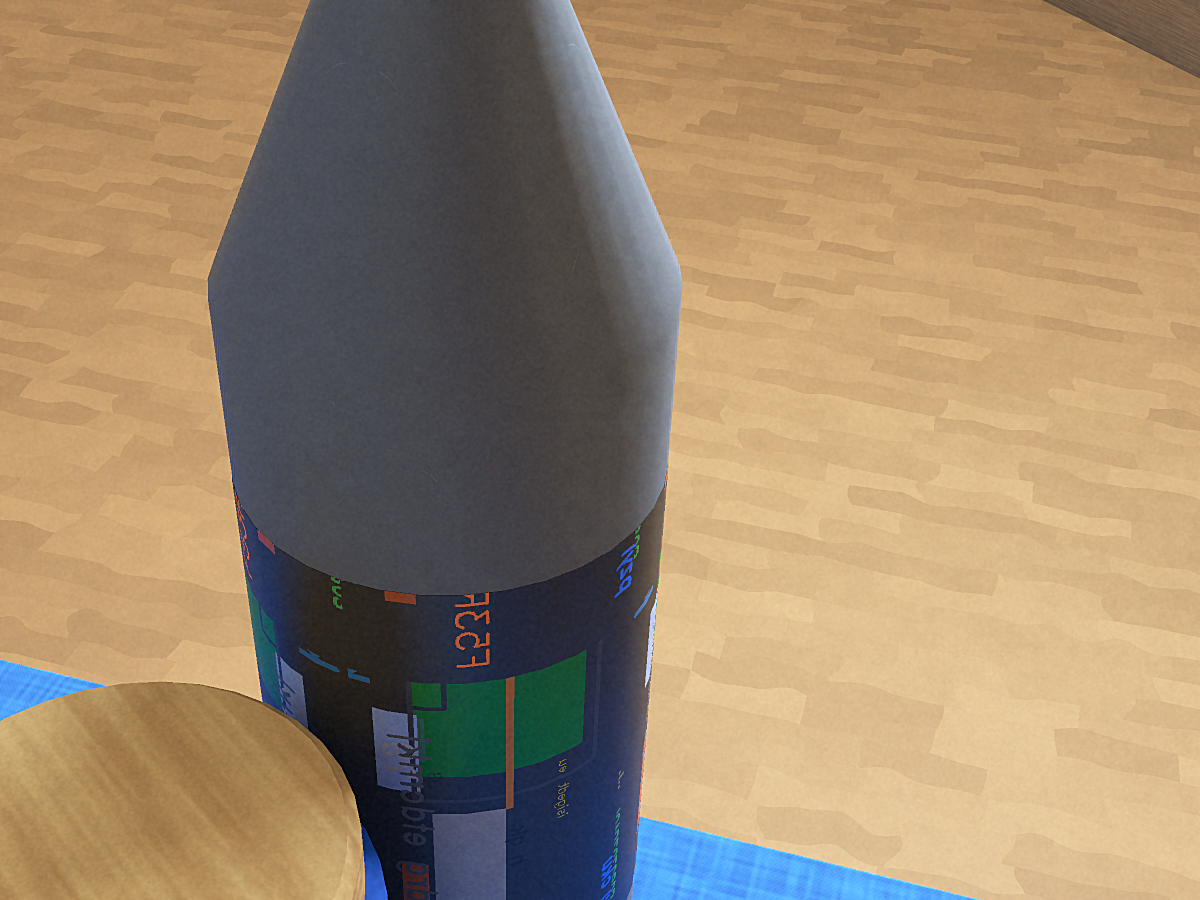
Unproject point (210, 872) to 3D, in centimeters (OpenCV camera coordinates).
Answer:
(-5.9, 6.4, 23.3)

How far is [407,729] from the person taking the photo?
0.845 feet

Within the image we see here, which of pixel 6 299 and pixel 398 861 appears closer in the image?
pixel 398 861

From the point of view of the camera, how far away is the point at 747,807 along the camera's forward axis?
1.395 m

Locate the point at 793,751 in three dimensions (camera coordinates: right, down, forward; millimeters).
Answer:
(184, 286, 1451)

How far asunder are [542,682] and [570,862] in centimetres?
5.3

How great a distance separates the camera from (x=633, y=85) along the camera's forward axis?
265.5cm

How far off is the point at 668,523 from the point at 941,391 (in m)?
0.452

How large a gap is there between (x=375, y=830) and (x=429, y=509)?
0.078 metres

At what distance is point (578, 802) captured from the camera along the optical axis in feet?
0.924

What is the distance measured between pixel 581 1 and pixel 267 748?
9.376 ft

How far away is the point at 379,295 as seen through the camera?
21.4 cm

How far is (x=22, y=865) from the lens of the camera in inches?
9.15

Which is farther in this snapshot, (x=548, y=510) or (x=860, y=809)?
(x=860, y=809)

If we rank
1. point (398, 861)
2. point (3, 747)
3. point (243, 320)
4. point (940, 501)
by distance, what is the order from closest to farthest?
1. point (243, 320)
2. point (3, 747)
3. point (398, 861)
4. point (940, 501)

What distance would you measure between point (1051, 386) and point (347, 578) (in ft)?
6.008

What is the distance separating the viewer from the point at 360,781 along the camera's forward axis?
0.269m

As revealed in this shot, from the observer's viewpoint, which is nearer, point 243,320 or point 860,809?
point 243,320

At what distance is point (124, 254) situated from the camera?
213.5 cm

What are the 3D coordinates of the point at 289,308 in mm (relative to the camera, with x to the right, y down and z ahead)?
(-45, -20, 219)

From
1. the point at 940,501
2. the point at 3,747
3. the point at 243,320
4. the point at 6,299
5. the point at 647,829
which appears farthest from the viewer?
the point at 6,299

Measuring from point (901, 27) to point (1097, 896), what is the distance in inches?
78.32

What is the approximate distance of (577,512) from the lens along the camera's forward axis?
0.780 ft
